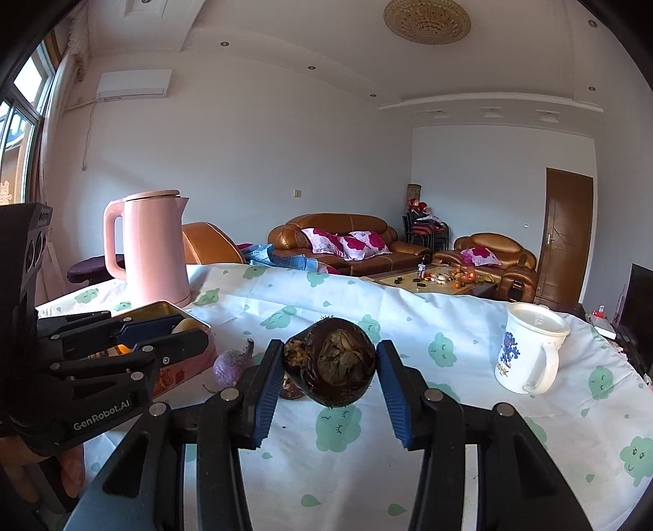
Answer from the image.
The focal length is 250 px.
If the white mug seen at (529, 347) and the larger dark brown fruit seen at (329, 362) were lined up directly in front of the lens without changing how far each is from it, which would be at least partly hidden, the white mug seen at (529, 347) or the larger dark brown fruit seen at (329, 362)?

the white mug

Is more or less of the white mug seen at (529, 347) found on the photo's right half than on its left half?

more

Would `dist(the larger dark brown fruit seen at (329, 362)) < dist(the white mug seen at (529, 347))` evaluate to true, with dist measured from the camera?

yes

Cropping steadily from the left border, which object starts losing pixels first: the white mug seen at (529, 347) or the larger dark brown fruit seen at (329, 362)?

the larger dark brown fruit

